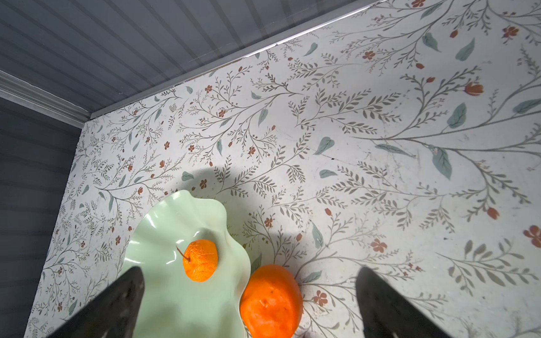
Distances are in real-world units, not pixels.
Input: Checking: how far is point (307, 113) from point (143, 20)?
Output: Around 35.8 cm.
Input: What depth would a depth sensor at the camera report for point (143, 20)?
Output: Around 37.9 cm.
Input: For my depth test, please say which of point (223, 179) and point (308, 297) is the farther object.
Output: Point (223, 179).
